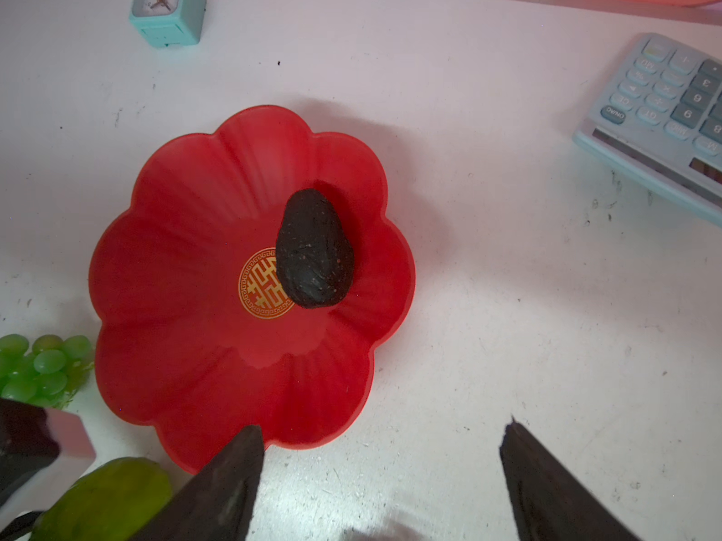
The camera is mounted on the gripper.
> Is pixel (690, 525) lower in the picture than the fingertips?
Yes.
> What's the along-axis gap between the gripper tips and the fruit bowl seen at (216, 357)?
Around 5.5 inches.
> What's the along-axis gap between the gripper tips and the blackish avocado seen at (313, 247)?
Around 5.5 inches.
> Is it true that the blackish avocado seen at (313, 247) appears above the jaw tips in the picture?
Yes.
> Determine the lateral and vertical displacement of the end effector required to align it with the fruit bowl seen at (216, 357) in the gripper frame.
5.8 inches to the left, 3.7 inches down.
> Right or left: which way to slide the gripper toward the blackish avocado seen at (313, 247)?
Left.
